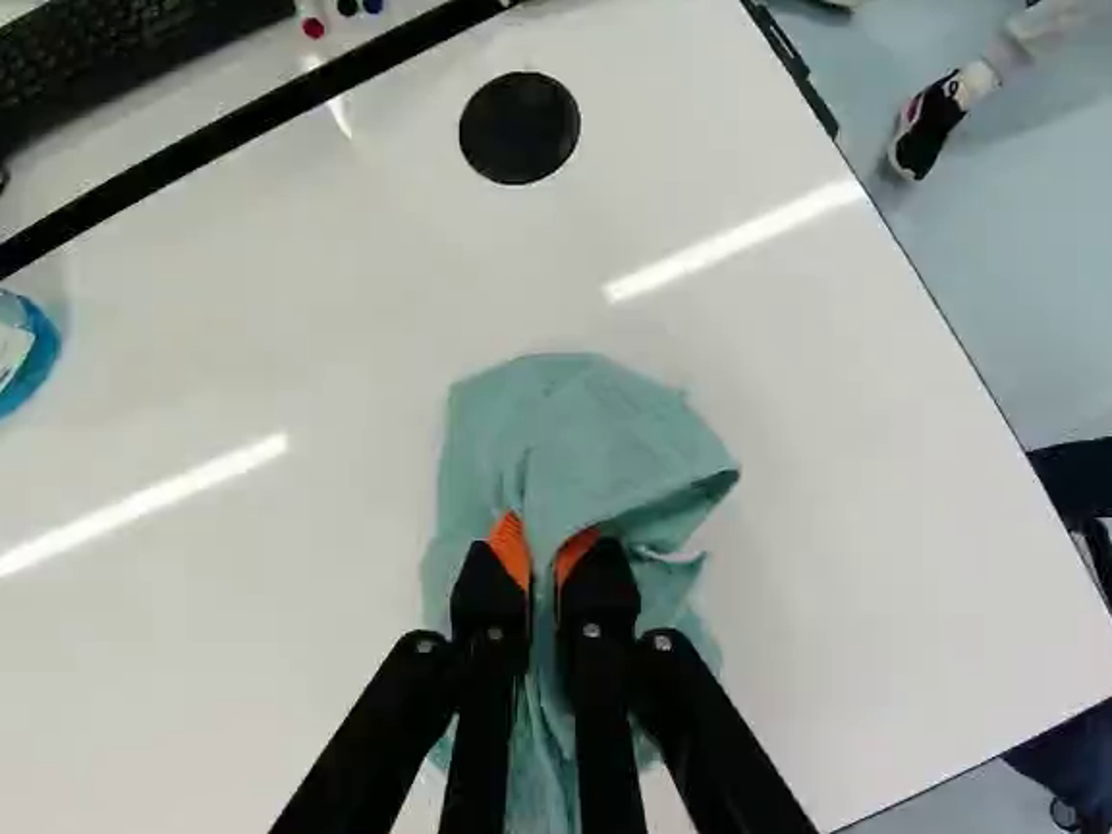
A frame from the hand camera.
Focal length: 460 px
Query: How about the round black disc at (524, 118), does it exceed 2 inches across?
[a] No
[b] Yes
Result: [b]
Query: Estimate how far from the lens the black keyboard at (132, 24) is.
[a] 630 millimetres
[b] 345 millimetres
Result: [b]
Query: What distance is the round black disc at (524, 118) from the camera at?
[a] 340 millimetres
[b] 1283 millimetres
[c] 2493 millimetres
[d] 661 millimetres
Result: [a]
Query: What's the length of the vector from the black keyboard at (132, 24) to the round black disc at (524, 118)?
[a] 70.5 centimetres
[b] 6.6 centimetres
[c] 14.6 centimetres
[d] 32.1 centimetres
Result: [d]
